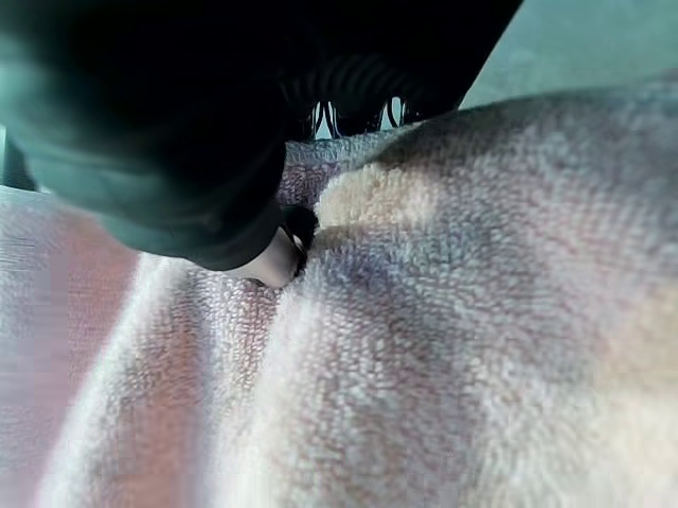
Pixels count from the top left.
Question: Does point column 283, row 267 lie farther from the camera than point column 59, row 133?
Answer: Yes

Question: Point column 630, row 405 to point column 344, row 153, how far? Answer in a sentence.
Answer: A string stretched from point column 630, row 405 to point column 344, row 153 would measure 10.2 cm.

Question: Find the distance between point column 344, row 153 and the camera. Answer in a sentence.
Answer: The camera is separated from point column 344, row 153 by 11.0 cm.

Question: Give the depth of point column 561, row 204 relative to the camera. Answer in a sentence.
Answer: Point column 561, row 204 lies at roughly 9.4 cm from the camera.

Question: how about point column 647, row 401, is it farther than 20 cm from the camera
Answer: No

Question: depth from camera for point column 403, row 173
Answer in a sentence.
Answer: Point column 403, row 173 lies at roughly 10.7 cm from the camera.

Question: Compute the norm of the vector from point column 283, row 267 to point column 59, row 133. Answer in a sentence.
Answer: Measured in 3D, the distance from point column 283, row 267 to point column 59, row 133 is 5.8 cm.

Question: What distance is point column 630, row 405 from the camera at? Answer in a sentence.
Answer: The z-distance from the camera to point column 630, row 405 is 7.8 cm.

